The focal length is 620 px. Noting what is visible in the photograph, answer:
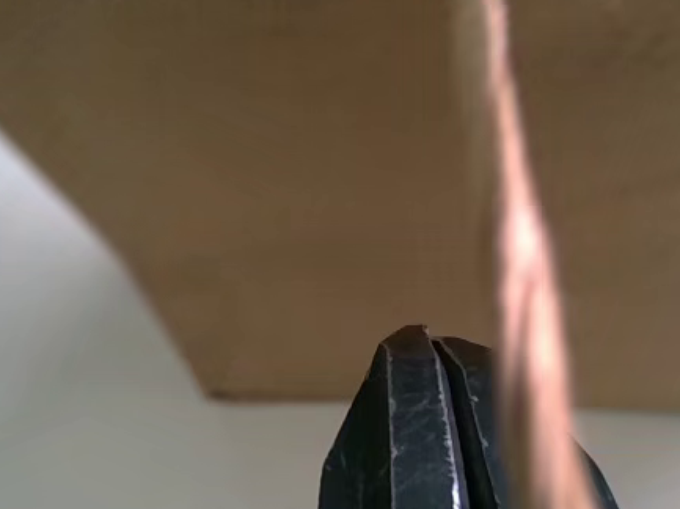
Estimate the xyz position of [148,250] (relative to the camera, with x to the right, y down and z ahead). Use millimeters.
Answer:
(-36, -1, 121)

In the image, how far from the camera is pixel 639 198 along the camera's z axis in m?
0.09

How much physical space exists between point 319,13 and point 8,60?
0.153ft

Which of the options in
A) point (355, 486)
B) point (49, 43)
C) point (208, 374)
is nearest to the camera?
point (355, 486)

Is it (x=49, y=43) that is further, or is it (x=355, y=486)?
(x=49, y=43)

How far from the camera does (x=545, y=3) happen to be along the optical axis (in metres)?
0.07

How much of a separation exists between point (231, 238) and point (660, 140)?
0.07 m

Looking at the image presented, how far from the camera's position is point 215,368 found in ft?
0.48

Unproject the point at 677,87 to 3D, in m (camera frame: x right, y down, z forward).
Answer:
(0.046, -0.023, 0.081)

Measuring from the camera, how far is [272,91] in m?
0.09

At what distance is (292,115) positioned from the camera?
0.09m

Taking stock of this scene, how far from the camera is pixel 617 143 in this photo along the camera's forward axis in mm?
87

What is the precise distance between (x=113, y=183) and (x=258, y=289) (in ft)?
0.11

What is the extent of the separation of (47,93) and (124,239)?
0.03 meters

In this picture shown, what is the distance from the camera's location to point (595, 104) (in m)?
0.08

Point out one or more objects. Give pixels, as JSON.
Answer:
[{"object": "twisted tan cord", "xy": [525, 377]}]

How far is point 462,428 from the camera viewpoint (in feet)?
0.22

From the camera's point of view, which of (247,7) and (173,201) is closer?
(247,7)
